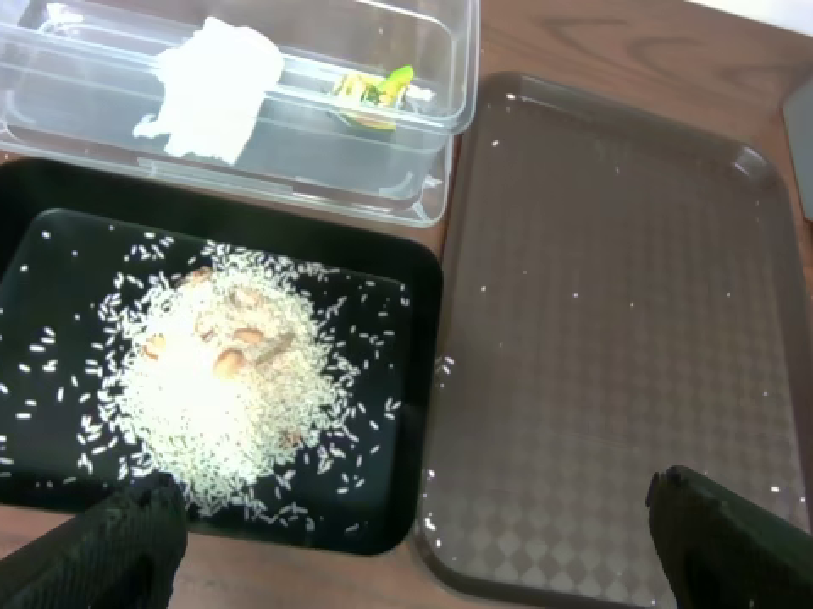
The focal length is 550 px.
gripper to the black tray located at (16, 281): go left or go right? left
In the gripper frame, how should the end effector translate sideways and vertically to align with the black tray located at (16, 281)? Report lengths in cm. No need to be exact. left by 24, down by 6
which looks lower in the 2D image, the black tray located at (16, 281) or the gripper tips the gripper tips
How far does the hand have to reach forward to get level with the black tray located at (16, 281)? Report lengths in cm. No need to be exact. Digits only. 23
